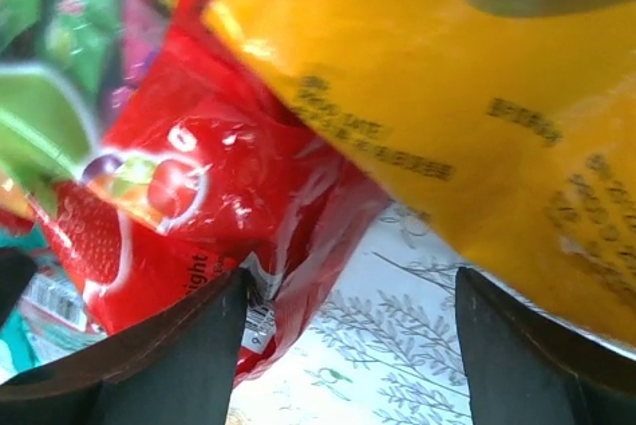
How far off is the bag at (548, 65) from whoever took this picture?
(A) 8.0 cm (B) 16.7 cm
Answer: (A) 8.0 cm
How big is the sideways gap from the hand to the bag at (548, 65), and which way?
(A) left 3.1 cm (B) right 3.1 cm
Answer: (B) right 3.1 cm
